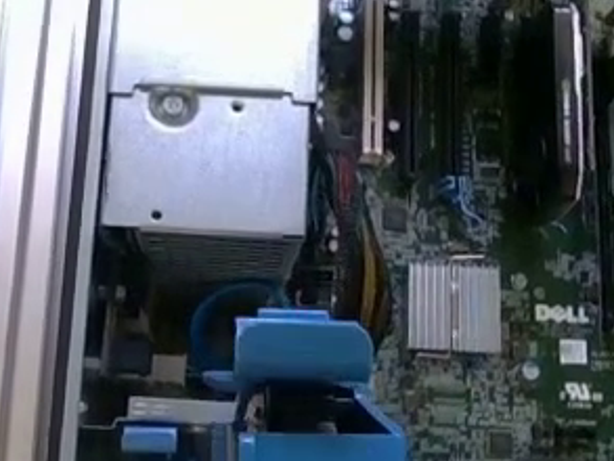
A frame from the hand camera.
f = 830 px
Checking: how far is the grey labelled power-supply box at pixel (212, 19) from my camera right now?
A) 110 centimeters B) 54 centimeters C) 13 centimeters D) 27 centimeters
D

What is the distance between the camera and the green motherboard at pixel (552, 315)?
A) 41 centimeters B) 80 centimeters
A

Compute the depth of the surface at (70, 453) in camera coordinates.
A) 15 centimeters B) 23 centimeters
B

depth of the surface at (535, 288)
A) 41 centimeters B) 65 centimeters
A

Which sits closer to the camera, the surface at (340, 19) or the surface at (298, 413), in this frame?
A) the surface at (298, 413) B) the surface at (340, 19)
A

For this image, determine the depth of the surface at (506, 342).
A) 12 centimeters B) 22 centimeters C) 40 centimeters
C

